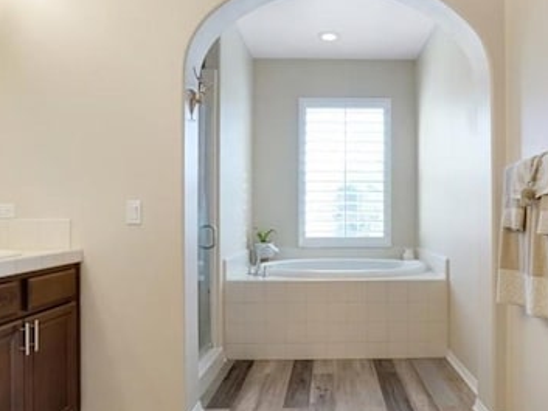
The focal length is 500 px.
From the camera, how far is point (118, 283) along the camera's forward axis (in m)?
2.62

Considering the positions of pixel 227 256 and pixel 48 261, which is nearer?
pixel 48 261

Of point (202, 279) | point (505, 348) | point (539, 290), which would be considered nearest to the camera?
point (539, 290)

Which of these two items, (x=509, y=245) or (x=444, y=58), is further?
(x=444, y=58)

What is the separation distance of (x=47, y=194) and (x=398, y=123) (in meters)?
3.67

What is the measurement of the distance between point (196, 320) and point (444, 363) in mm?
1911

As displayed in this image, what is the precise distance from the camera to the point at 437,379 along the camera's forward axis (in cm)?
317

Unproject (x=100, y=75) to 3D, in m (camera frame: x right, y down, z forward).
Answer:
(-0.84, -0.63, 2.71)

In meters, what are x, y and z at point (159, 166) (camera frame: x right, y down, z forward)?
(-0.56, -0.18, 2.63)

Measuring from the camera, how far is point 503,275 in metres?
2.10

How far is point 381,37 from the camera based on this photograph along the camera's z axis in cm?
472

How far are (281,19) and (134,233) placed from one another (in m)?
2.60

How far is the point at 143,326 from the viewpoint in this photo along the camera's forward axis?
259 centimetres

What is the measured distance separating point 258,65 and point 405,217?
7.36 ft

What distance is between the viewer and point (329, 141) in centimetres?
539

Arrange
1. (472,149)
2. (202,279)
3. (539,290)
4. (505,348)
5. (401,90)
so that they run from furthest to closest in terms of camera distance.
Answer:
(401,90) > (202,279) > (472,149) > (505,348) > (539,290)

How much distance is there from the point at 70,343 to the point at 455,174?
2604mm

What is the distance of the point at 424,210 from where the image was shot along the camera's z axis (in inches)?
189

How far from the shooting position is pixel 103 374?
260 centimetres

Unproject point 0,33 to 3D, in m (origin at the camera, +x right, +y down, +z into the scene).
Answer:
(-1.32, -0.83, 2.78)

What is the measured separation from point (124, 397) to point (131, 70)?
1.64 metres

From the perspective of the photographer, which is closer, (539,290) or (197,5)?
(539,290)

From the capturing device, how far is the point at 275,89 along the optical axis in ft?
18.0
